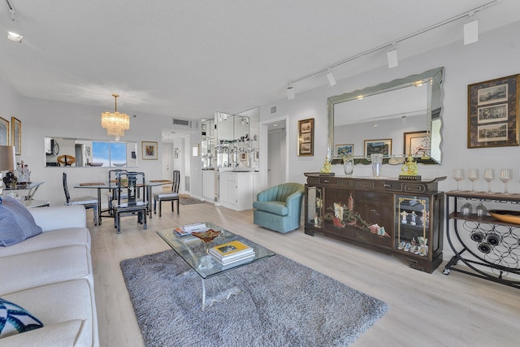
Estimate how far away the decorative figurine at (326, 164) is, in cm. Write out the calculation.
Endpoints: (327, 156), (325, 173)
Real span ≈ 27.1 cm
Span in pixels = √((327 - 325)² + (173 - 156)²) = 17 px
Focal length ≈ 230 px
Depth = focal length · real span / span in pixels = 230 · 27.1 / 17 = 366.6 cm
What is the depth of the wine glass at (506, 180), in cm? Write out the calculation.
Endpoints: (506, 169), (506, 193)
Real span ≈ 23.7 cm
Span in pixels = 193 - 169 = 24 px
Depth = focal length · real span / span in pixels = 230 · 23.7 / 24 = 227.1 cm
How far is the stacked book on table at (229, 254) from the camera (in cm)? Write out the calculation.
Endpoints: (213, 257), (251, 247)
Real span ≈ 32.6 cm
Span in pixels = √((251 - 213)² + (257 - 247)²) = 39 px
Depth = focal length · real span / span in pixels = 230 · 32.6 / 39 = 192.3 cm
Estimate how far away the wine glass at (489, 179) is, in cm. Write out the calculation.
Endpoints: (489, 168), (489, 192)
Real span ≈ 24.0 cm
Span in pixels = 192 - 168 = 24 px
Depth = focal length · real span / span in pixels = 230 · 24.0 / 24 = 230.0 cm
